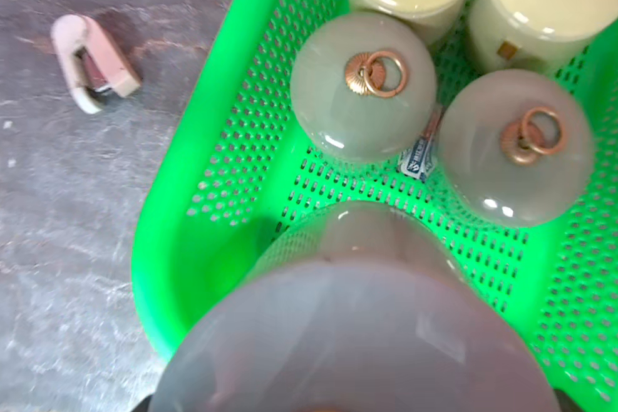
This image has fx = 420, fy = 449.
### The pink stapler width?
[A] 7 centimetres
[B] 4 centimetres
[B]

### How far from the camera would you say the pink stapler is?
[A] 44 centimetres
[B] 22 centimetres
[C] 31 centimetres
[C]

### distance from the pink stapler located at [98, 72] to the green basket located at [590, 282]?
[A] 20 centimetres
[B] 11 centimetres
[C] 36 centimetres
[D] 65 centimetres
[C]

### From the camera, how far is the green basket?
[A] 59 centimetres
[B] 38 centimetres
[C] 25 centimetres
[C]

